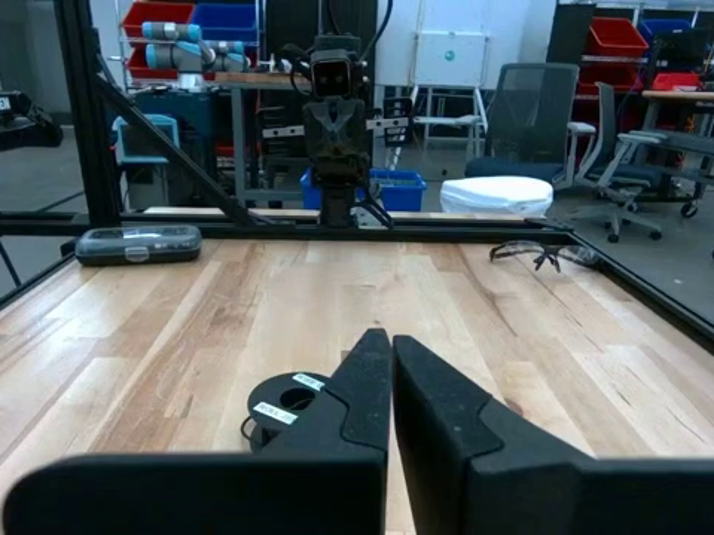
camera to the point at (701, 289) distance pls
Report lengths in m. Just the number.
2.597
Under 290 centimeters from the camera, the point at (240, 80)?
yes
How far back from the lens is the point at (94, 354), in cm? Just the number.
42.7
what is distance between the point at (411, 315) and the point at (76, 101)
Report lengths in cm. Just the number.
54.8
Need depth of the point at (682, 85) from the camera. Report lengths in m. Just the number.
3.636
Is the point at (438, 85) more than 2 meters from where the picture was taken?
yes
